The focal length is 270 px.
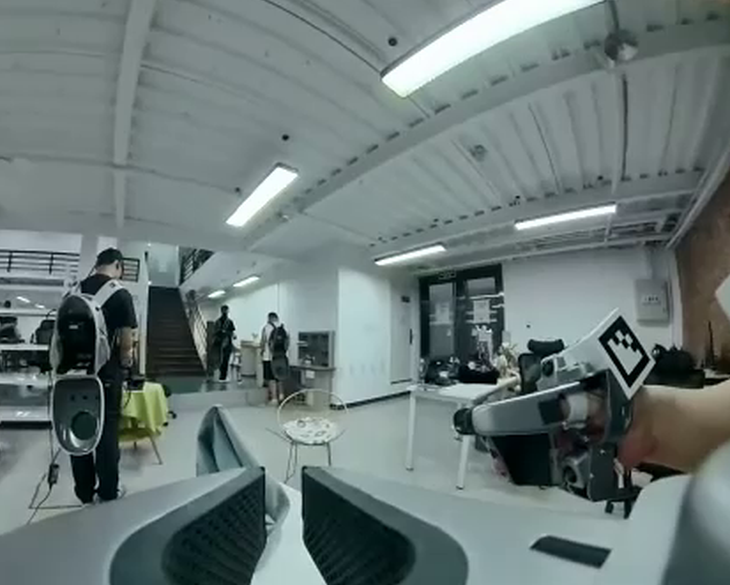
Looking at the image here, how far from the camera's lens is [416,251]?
417.3 centimetres

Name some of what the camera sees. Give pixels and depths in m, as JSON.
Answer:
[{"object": "pillowcase", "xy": [220, 439], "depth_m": 0.344}]

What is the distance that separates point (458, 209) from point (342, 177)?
1.80 m

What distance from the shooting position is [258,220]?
3.67m

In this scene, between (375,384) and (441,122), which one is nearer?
(441,122)

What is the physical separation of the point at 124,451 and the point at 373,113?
373.1 cm

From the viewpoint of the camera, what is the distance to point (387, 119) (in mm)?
2110

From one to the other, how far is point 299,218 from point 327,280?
4.424 feet

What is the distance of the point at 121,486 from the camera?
1.05 metres

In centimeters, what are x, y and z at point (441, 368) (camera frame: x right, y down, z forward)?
(77.6, 73.1, 264.2)

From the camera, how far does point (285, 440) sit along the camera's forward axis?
2568mm

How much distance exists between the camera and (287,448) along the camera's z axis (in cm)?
238.4

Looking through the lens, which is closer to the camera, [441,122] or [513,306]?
[441,122]

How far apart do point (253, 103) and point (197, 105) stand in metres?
0.43

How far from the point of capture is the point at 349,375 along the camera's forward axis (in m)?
4.40

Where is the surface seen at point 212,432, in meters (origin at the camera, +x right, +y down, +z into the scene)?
(-0.240, 0.228, 0.346)

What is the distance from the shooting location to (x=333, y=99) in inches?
72.70
